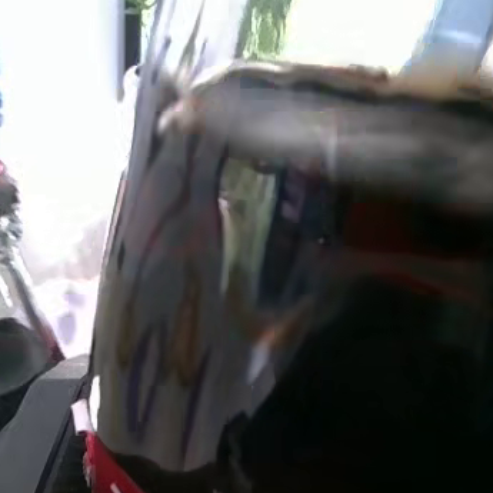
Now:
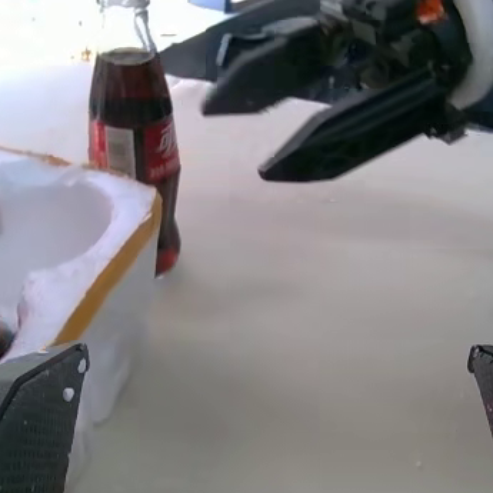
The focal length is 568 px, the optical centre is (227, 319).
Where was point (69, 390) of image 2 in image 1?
on the gripper
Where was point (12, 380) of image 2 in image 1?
on the gripper
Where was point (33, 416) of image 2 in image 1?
on the gripper
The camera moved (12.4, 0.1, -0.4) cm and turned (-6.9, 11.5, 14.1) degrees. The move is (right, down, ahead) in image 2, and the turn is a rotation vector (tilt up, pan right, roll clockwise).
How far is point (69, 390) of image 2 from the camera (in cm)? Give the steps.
Match in image 1: it moves with the camera, so can't triangulate
Estimated depth ≈ 9.3 cm
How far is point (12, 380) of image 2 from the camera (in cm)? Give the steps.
Match in image 1: it moves with the camera, so can't triangulate
Estimated depth ≈ 7.6 cm
